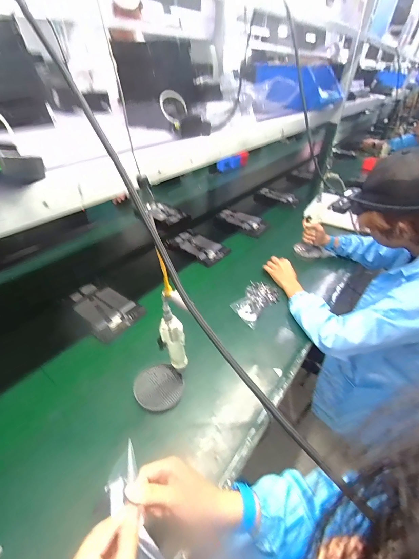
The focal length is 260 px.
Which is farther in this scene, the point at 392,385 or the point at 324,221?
the point at 324,221

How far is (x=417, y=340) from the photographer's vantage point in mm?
667

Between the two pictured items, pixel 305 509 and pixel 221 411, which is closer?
pixel 305 509

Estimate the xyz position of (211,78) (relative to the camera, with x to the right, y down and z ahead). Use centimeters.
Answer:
(0.9, -115.6, 150.7)

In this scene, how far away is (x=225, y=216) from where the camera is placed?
4.085ft

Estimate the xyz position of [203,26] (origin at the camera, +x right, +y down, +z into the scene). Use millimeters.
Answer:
(-34, -1356, 1401)

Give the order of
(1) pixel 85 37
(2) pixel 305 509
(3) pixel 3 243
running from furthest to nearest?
(1) pixel 85 37, (3) pixel 3 243, (2) pixel 305 509

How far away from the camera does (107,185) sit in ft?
1.937

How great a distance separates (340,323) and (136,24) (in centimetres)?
162.8

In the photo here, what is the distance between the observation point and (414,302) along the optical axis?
2.037 ft

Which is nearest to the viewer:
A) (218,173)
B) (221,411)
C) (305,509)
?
(305,509)

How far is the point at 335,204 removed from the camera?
0.780m

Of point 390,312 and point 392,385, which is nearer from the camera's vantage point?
point 390,312

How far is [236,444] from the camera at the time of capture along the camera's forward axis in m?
0.551

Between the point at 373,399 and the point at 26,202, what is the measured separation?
3.316ft

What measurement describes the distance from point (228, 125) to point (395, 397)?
928 millimetres

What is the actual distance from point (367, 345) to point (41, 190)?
0.731m

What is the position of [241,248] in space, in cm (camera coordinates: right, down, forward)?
(13.2, -12.9, 109.1)

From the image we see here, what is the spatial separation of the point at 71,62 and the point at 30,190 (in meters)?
1.551

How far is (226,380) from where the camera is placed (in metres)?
0.620

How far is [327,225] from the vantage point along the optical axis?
3.919 feet

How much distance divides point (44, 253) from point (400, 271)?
48.13 inches

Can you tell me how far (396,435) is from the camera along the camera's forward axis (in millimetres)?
809
